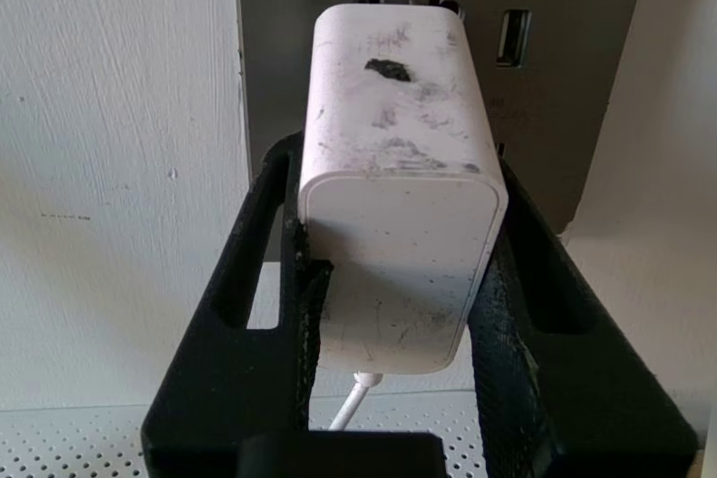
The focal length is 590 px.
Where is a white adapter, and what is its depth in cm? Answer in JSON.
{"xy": [400, 191], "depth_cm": 8.7}
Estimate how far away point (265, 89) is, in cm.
13.6
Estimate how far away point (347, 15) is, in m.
0.12
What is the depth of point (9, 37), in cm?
13.4
